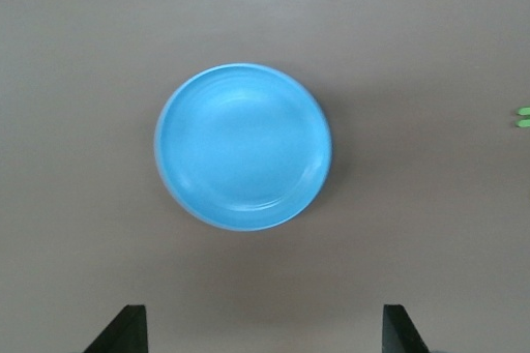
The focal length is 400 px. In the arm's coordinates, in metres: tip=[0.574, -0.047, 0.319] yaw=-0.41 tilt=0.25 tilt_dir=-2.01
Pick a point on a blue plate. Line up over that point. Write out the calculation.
Blue plate: pixel (242, 146)
Going straight down, the gripper lands at: (283, 125)
Gap right in the picture ≈ -0.048 m
Gap up in the picture ≈ -0.024 m
Picture right, in the arm's axes = (cos(yaw), sin(yaw)) = (cos(-0.41), sin(-0.41)) = (0.917, -0.399)
Picture up, in the arm's axes = (-sin(yaw), cos(yaw)) = (0.399, 0.917)
Move = gap right × picture right + gap up × picture up = -0.048 × (0.917, -0.399) + (-0.024) × (0.399, 0.917) = (-0.054, -0.003) m
Goal = tip + move = (0.574, -0.047) + (-0.054, -0.003) = (0.520, -0.050) m
Distance to move = √((-0.054)² + (-0.003)²) = 0.054 m
Lined up before the move (within 0.02 m)? 0.054 ≥ 0.02, so no
